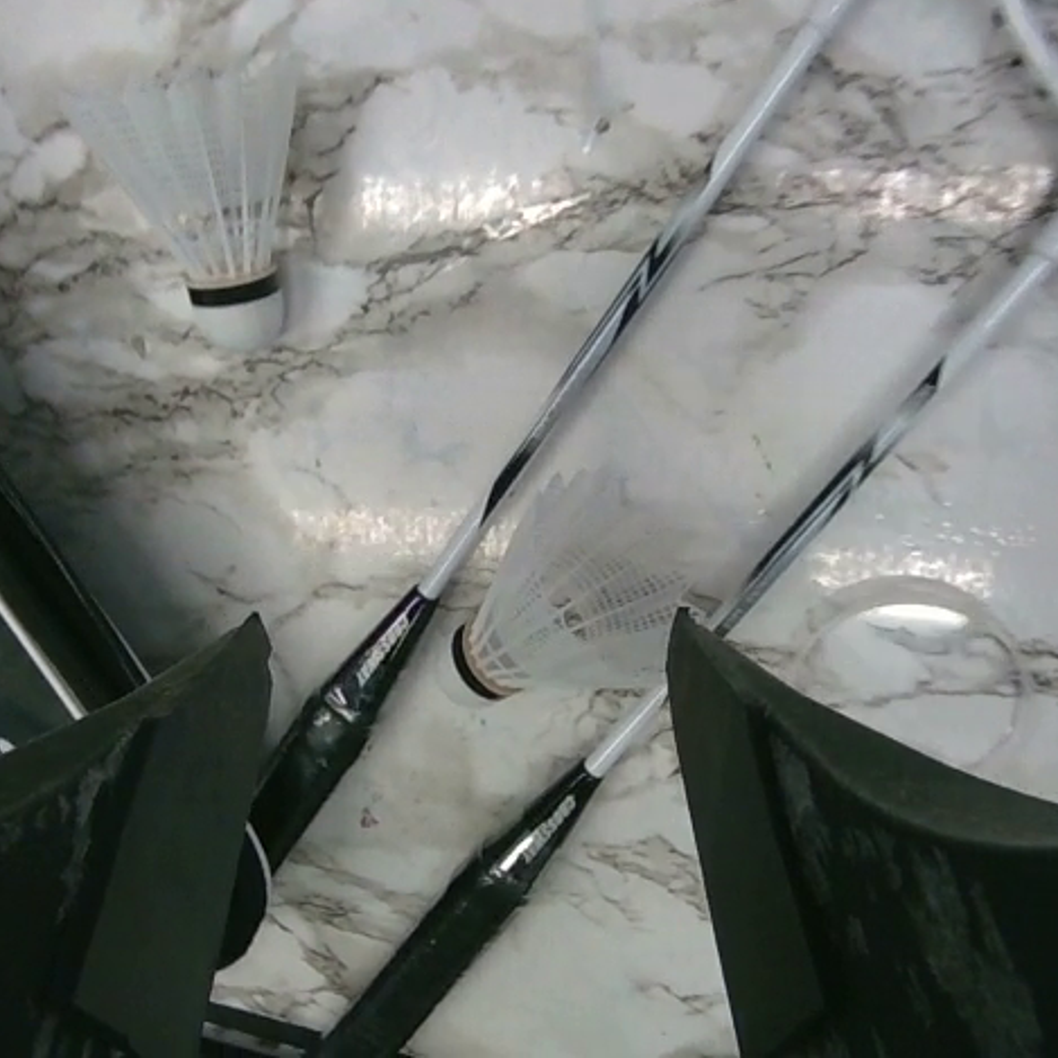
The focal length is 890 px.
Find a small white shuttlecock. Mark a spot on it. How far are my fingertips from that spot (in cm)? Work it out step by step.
Where the fingertips would meet: pixel (465, 638), depth ≈ 14.9 cm
Small white shuttlecock: pixel (197, 143), depth ≈ 22.4 cm
Ahead = object depth − fingertip depth = 22.4 − 14.9 = 7.5 cm
Right of the fingertips ≈ -7.2 cm
Down from the fingertips ≈ -11.6 cm
Straight-line distance = √(ahead² + right² + down²) = √(7.5² + (-7.2)² + (-11.6)²) = 15.6 cm
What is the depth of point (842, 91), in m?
0.218
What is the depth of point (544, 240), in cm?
24.7
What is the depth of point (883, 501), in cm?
24.3
